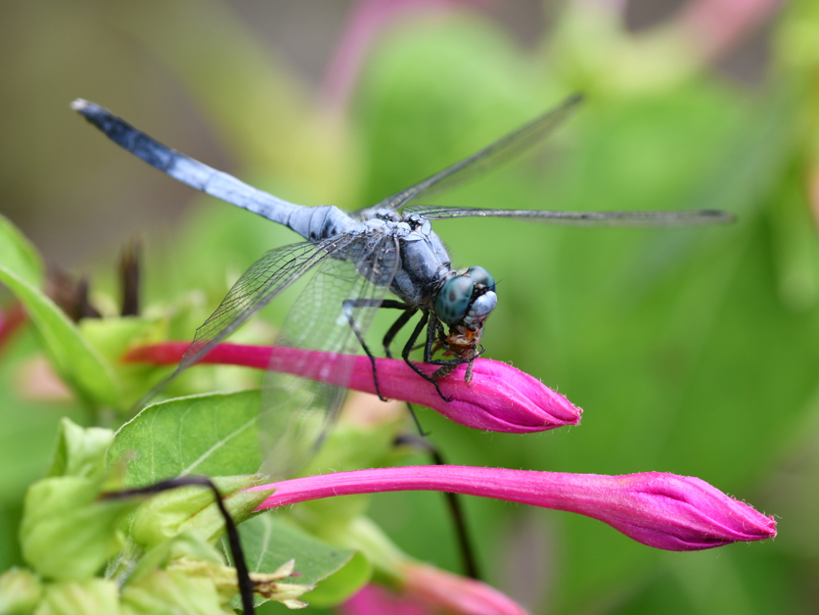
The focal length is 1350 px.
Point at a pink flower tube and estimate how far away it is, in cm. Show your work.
Pixel: (575, 493)
Edge pixels: (250, 489), (775, 525)
Size in the image = √((775 - 250)² + (525 - 489)²) = 526 px
True size ≈ 4.2 cm
Distance from the camera = focal length · true size / size in the image = 1350 · 4.2 / 526 = 10.8 cm
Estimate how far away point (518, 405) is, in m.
0.107
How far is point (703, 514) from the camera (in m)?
0.103
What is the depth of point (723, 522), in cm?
10.2
